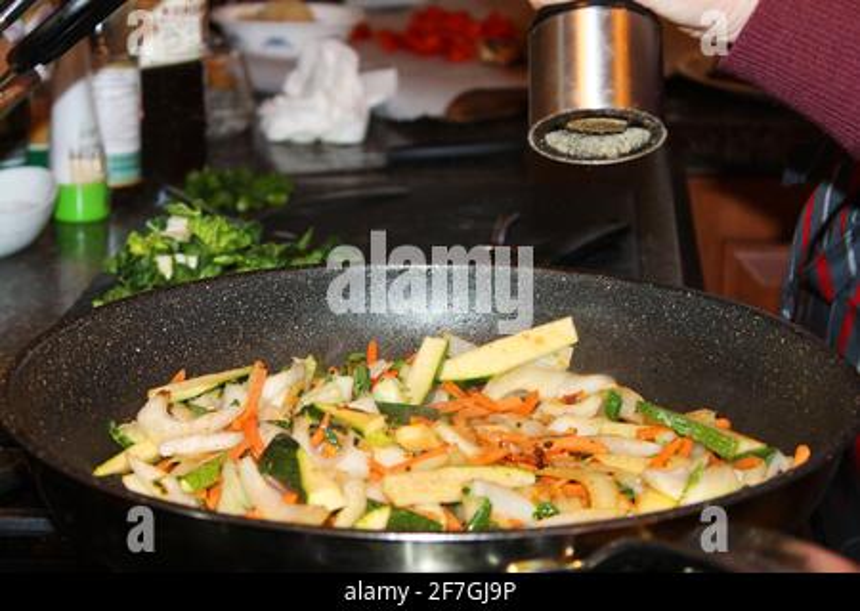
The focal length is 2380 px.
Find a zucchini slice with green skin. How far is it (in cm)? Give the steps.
Position in the image: (511, 352)
Edge pixels: (440, 377), (576, 331)
Apparent span = √((576 − 440)² + (377 − 331)²) = 144 px
Physical span ≈ 6.1 cm
Depth = focal length × physical span ÷ apparent span = 2380 × 6.1 ÷ 144 = 100.8 cm
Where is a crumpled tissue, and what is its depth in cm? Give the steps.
Position in the image: (327, 98)
Edge pixels: (262, 128), (392, 69)
Apparent span = √((392 − 262)² + (128 − 69)²) = 143 px
Physical span ≈ 10.0 cm
Depth = focal length × physical span ÷ apparent span = 2380 × 10.0 ÷ 143 = 166.4 cm
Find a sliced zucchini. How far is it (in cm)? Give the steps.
Position in the image: (448, 484)
Edge pixels: (383, 491), (532, 474)
Apparent span = √((532 − 383)² + (491 − 474)²) = 150 px
Physical span ≈ 5.7 cm
Depth = focal length × physical span ÷ apparent span = 2380 × 5.7 ÷ 150 = 90.4 cm
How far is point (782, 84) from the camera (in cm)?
105.8
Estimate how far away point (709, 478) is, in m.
0.913
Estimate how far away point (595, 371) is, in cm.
104.3
